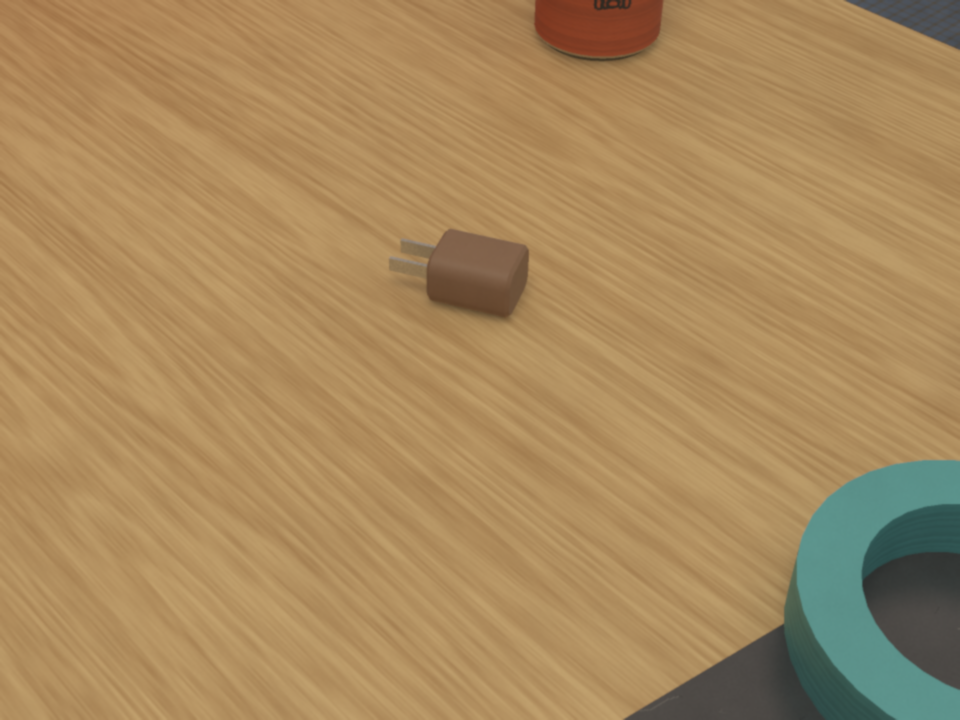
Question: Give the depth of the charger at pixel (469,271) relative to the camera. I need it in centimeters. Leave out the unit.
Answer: 53.5

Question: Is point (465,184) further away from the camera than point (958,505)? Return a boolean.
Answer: True

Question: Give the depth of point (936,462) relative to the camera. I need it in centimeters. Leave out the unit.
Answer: 45.6

